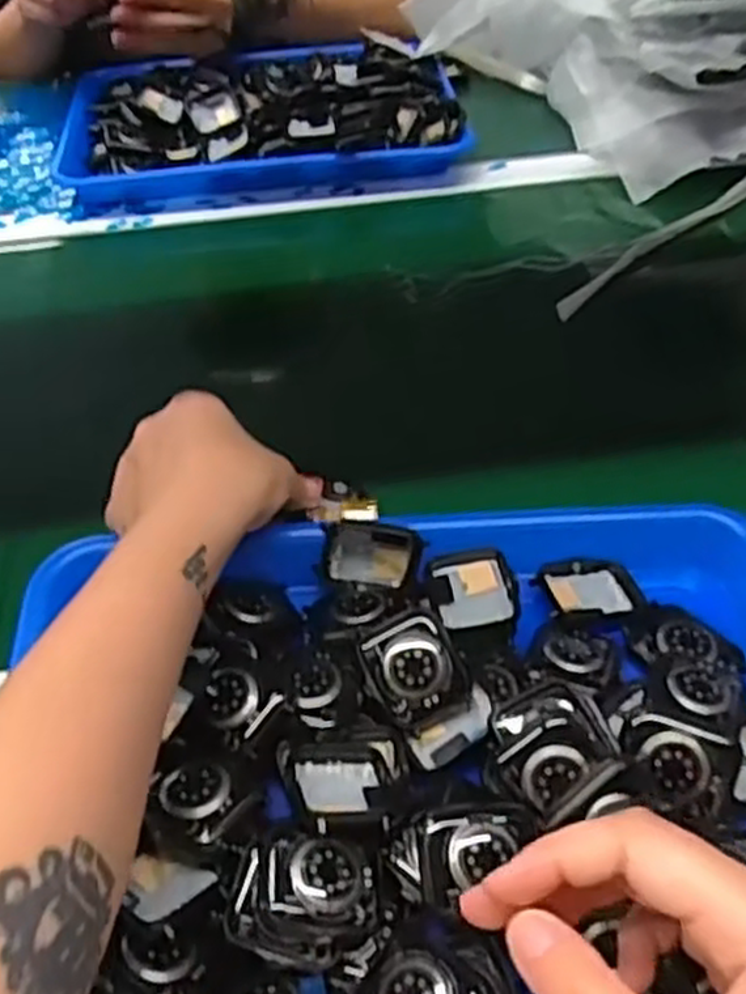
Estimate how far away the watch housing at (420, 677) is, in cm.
36.9
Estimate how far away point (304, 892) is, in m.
0.30
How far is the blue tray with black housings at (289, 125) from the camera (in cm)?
79.5
